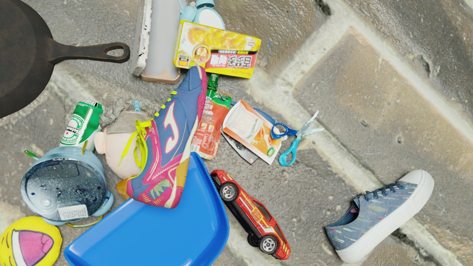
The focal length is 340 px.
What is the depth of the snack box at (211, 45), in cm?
60.1
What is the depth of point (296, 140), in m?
0.63
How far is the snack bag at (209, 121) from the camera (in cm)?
61.0
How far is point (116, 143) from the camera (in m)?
0.54
